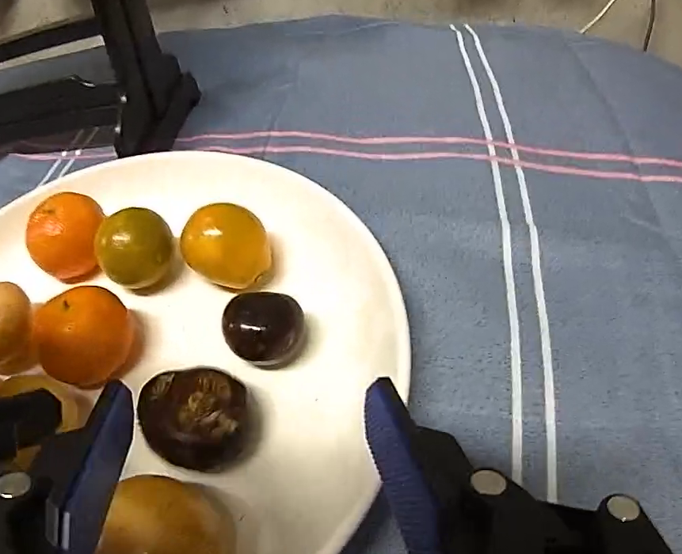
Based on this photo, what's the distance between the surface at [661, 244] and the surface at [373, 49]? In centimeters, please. 25.9 centimeters
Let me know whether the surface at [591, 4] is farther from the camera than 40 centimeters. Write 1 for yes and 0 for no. 1
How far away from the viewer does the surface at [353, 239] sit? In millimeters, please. 201 millimeters
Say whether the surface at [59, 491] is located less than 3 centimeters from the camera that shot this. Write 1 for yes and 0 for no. 0
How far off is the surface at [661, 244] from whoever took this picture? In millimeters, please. 207 millimeters
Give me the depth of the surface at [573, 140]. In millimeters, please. 261 millimeters
